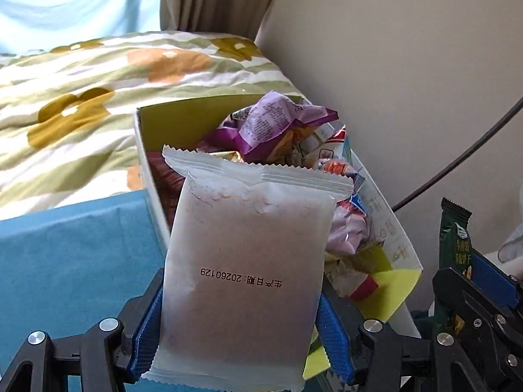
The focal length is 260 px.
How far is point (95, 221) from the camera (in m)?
0.328
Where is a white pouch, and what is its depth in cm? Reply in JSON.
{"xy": [244, 275], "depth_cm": 9.4}
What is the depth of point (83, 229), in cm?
31.7
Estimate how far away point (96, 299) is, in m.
0.276
